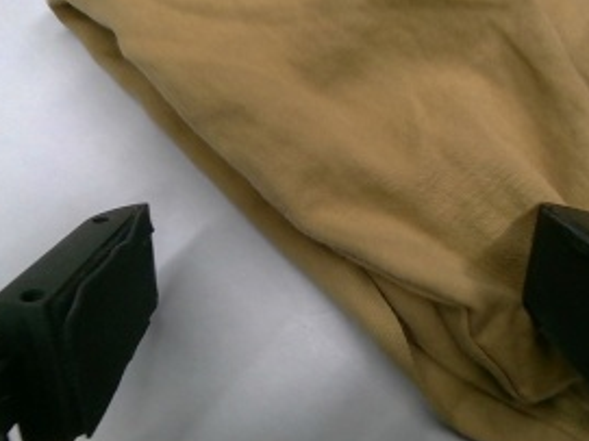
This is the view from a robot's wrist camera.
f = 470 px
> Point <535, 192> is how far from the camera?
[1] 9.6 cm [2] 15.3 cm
1
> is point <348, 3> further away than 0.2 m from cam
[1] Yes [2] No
2
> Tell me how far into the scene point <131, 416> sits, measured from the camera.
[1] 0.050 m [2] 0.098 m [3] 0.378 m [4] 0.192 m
2
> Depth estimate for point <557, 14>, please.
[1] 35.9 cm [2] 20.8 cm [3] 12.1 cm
3
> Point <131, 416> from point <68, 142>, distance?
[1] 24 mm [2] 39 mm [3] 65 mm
3
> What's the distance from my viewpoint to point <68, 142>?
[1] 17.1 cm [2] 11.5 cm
2
